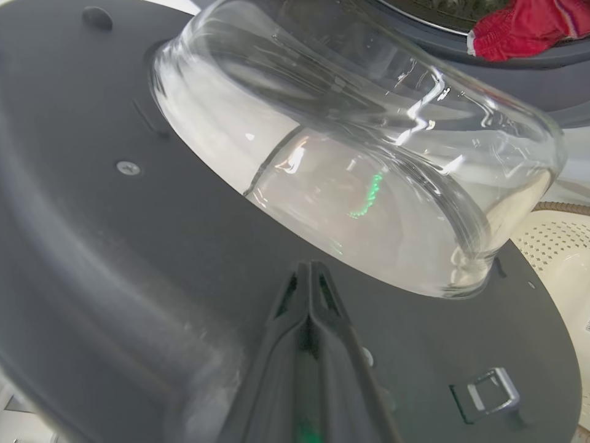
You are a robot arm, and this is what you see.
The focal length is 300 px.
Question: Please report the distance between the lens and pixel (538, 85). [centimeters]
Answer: 28.1 centimeters

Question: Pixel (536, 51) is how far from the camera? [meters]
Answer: 0.264 meters

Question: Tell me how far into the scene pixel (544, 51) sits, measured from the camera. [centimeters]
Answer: 26.4 centimeters

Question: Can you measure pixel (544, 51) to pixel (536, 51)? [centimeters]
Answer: 0.8 centimeters

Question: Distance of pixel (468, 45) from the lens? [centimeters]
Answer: 30.6 centimeters

